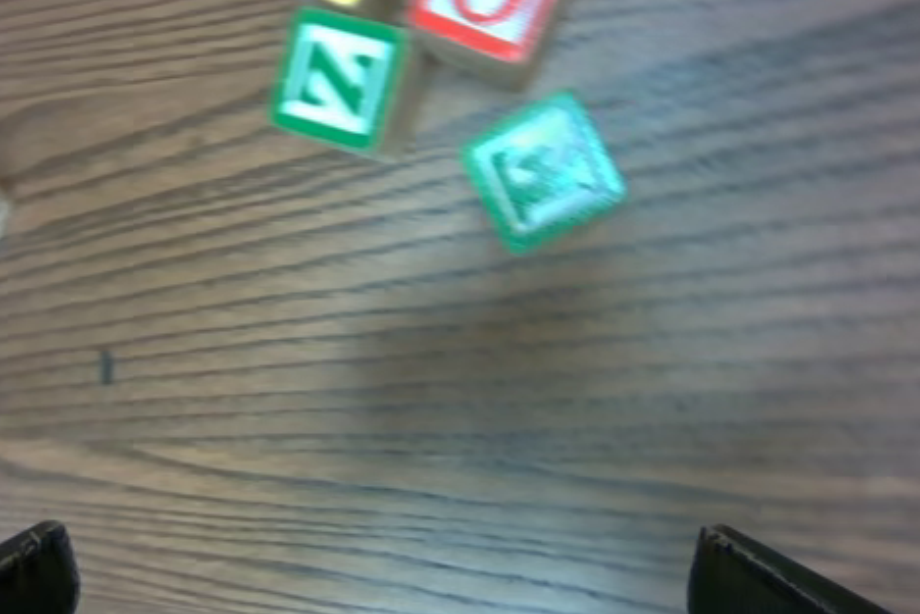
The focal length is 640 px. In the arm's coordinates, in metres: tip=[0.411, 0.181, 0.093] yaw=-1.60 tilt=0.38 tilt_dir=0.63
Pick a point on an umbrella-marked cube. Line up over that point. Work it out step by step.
Umbrella-marked cube: at (548, 181)
Where the gripper would land: (458, 402)
Offset right in the image ≈ 0.023 m
Offset up in the image ≈ 0.061 m
Image right, in the arm's axes = (cos(yaw), sin(yaw)) = (cos(-1.60), sin(-1.60)) = (-0.029, -1.000)
Image up, in the arm's axes = (-sin(yaw), cos(yaw)) = (1.000, -0.029)
Move = offset right * image right + offset up * image up = 0.023 * (-0.029, -1.000) + 0.061 * (1.000, -0.029) = (0.060, -0.025) m
New position = tip + move = (0.411, 0.181) + (0.060, -0.025) = (0.471, 0.156) m
Length of the move = sqrt(0.060^2 + (-0.025)^2) = 0.065 m
Already lined up (within 0.02 m)? 0.065 >= 0.02, so no
